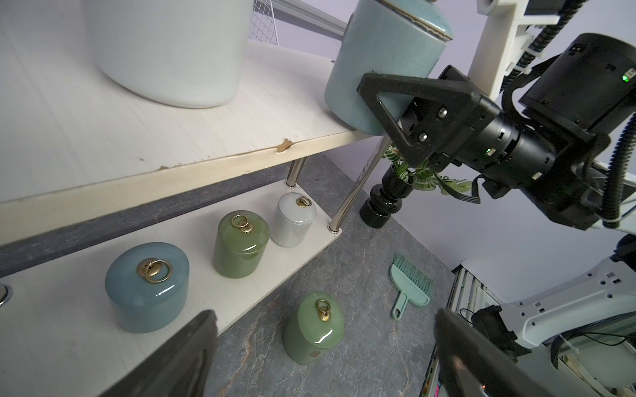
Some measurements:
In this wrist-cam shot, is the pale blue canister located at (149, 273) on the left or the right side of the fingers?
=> left
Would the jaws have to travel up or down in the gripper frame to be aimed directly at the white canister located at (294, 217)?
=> down
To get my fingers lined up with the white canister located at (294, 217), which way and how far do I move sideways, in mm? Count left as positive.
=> +45
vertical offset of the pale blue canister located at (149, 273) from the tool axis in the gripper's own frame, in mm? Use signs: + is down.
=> +89
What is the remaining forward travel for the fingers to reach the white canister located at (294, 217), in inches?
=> 10.7
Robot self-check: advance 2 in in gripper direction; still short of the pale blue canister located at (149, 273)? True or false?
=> True.
